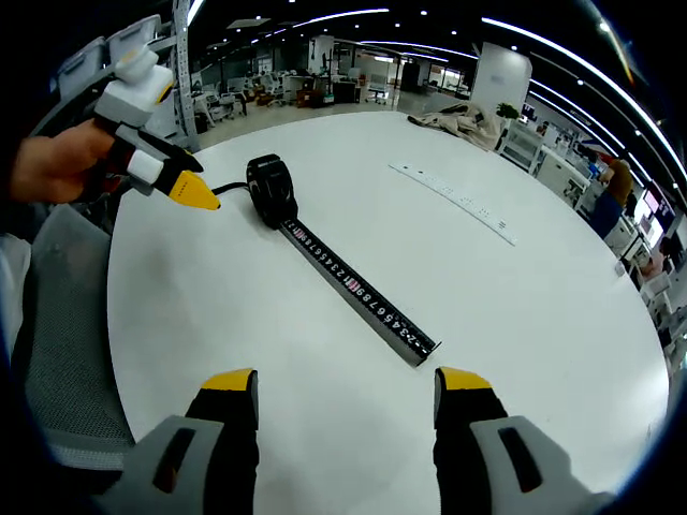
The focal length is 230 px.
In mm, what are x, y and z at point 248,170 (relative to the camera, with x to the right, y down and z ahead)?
(-134, -129, 267)

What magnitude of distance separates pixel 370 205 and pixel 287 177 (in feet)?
0.459

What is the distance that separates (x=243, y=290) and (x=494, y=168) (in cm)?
74.1

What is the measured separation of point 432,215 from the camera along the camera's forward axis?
34.3 cm

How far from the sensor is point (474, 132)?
2.370 ft

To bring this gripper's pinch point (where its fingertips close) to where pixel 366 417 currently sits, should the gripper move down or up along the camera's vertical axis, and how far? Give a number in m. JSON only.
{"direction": "down", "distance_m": 0.066}

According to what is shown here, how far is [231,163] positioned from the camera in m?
0.430

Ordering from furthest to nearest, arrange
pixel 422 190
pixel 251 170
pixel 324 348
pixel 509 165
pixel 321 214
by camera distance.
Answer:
pixel 509 165, pixel 422 190, pixel 321 214, pixel 251 170, pixel 324 348

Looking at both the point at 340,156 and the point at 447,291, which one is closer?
the point at 447,291

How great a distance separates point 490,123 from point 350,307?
1.071 meters

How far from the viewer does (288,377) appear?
0.581 ft

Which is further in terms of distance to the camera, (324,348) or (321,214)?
(321,214)

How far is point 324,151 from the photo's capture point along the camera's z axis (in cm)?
47.4

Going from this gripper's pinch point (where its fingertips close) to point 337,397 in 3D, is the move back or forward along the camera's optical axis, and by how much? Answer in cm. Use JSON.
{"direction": "forward", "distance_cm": 4.4}

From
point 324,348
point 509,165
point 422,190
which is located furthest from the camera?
point 509,165

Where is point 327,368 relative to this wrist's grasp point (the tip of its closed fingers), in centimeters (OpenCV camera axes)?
(-2.1, 2.9, 6.1)

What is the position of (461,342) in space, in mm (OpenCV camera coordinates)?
(119, 81, 208)

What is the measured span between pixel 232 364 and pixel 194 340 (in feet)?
0.170

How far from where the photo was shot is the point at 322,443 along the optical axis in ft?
0.466

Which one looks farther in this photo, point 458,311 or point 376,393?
point 458,311

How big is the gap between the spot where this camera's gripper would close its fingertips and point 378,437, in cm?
8.7

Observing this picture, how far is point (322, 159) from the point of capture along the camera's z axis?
44.5 cm

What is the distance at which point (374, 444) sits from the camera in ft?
0.471

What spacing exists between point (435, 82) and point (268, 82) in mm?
4281

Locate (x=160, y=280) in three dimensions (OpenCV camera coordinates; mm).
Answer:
(-245, 19, 223)

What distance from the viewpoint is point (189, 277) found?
0.761 feet

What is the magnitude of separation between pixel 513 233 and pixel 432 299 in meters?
0.263
